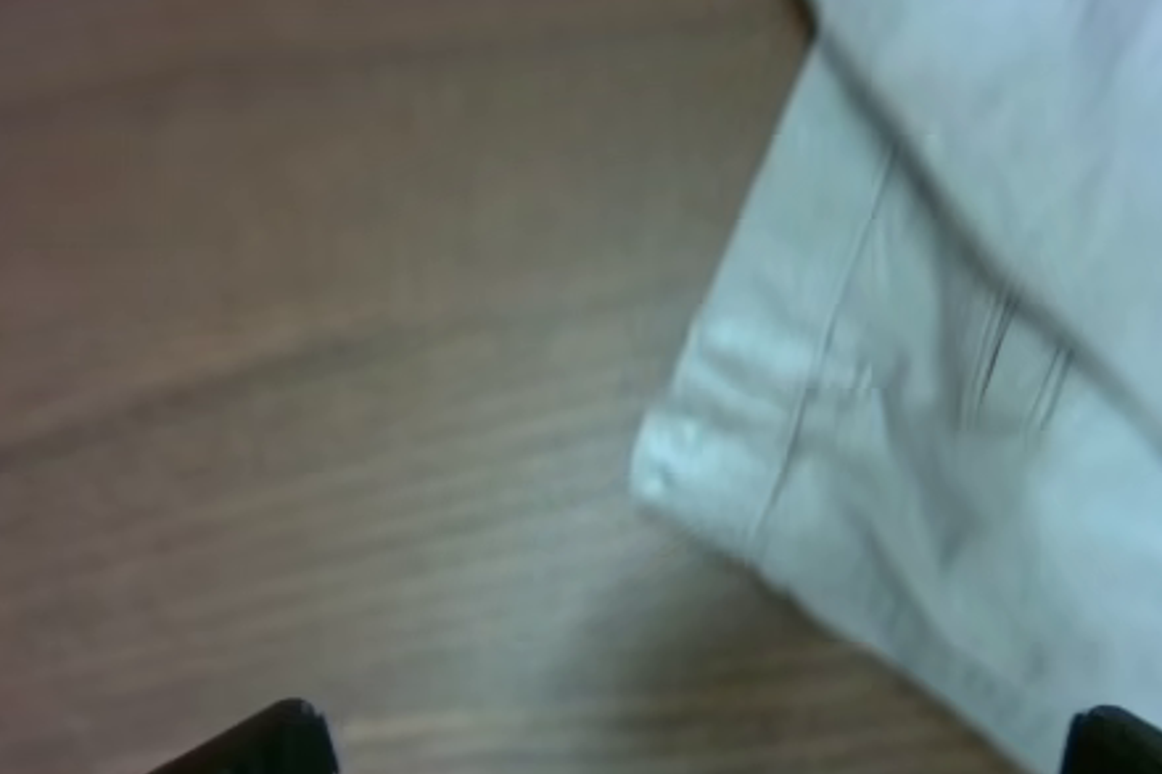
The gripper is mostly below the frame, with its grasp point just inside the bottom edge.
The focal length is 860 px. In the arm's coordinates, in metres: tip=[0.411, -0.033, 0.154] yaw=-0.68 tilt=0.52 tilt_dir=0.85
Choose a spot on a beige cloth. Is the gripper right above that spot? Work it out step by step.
Beige cloth: at (1099, 413)
Spot straight below the gripper: (683, 602)
Offset right in the picture ≈ 0.095 m
Offset up in the picture ≈ 0.050 m
Picture right, in the arm's axes = (cos(yaw), sin(yaw)) = (cos(-0.68), sin(-0.68)) = (0.778, -0.629)
Picture up, in the arm's axes = (-sin(yaw), cos(yaw)) = (0.629, 0.778)
Move = offset right × picture right + offset up × picture up = 0.095 × (0.778, -0.629) + 0.050 × (0.629, 0.778) = (0.105, -0.021) m
Goal = tip + move = (0.411, -0.033) + (0.105, -0.021) = (0.516, -0.054) m
Distance to move = √(0.105² + (-0.021)²) = 0.107 m
Lined up (within 0.02 m)? 0.107 ≥ 0.02, so no
